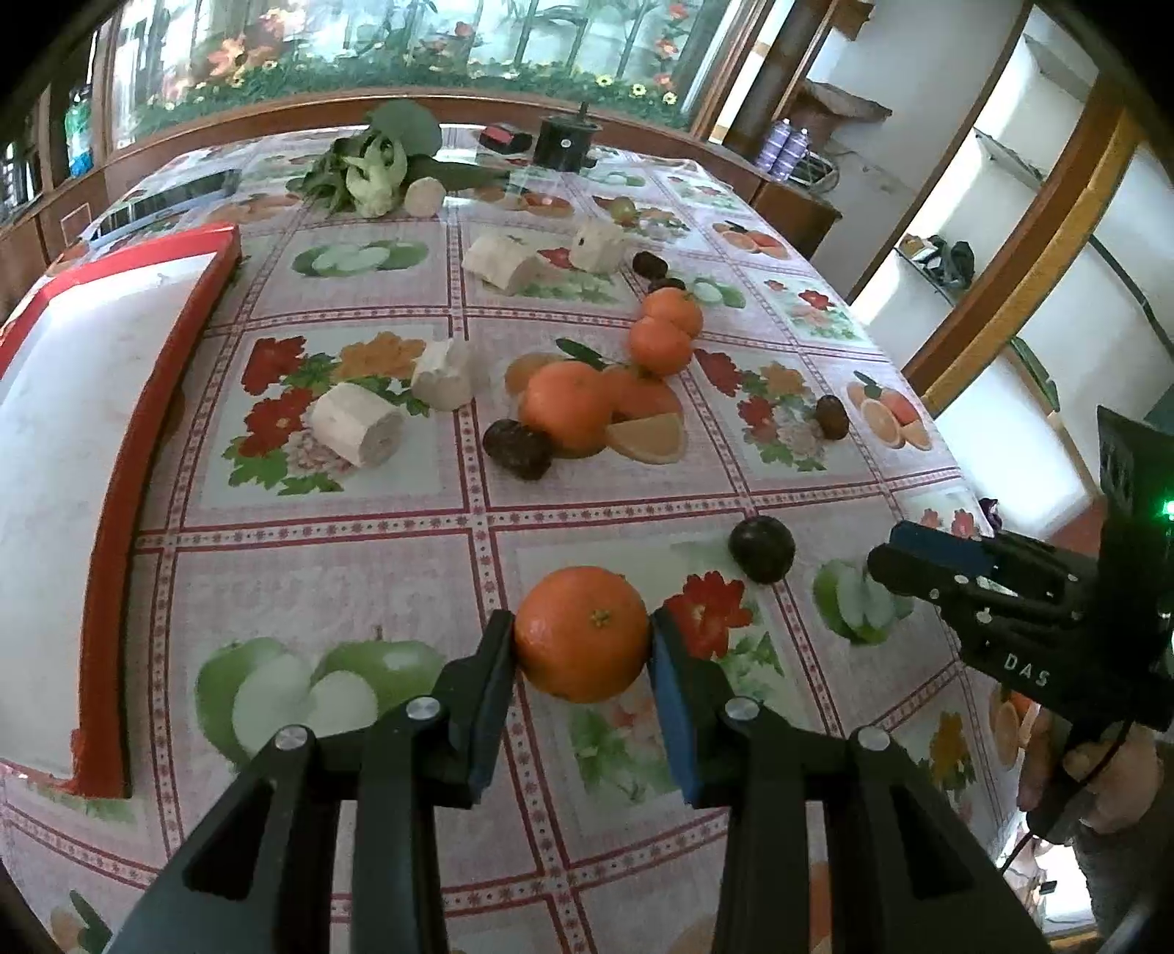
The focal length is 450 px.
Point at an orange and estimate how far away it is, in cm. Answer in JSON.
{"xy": [584, 631], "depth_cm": 10.2}
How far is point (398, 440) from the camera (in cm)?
15.9
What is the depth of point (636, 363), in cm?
23.1
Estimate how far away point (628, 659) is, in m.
0.10
